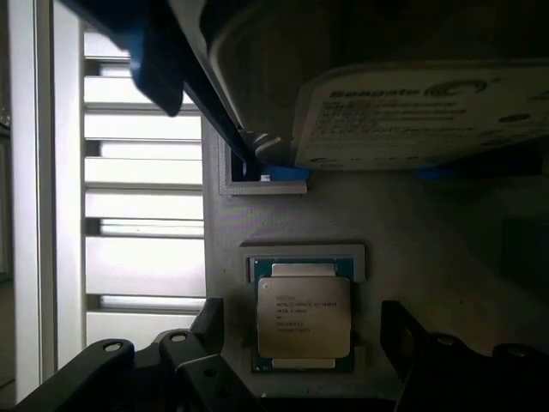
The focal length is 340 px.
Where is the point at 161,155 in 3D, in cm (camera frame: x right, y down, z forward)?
(-5.7, -2.8, 17.1)

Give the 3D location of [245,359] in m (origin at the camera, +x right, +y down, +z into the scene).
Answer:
(-0.013, 0.071, 0.160)

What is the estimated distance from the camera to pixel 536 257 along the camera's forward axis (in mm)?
140

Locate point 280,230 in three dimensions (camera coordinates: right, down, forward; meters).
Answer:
(0.003, 0.010, 0.163)

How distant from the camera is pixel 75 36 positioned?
16.9cm

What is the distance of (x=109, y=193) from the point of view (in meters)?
0.17

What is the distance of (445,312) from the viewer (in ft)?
0.54

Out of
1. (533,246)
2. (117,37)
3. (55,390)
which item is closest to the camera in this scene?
(117,37)

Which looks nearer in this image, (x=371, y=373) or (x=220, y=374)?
(x=220, y=374)

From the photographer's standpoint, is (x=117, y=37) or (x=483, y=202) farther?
(x=483, y=202)

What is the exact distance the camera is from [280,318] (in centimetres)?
15.2

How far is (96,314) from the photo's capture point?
17.6 cm

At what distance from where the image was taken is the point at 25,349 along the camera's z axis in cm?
17.5

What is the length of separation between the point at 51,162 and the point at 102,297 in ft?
0.25

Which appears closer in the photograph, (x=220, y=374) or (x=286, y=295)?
(x=220, y=374)

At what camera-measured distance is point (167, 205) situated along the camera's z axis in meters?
0.17

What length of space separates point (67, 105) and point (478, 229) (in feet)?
0.70

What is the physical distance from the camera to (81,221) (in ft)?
0.57

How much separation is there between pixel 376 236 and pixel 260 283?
0.06m

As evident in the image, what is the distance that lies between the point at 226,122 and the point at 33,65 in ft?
0.51

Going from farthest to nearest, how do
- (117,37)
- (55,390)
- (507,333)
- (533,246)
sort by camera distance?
(507,333)
(533,246)
(55,390)
(117,37)

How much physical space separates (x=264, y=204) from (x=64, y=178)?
105 mm

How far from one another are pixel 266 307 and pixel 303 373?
40 mm
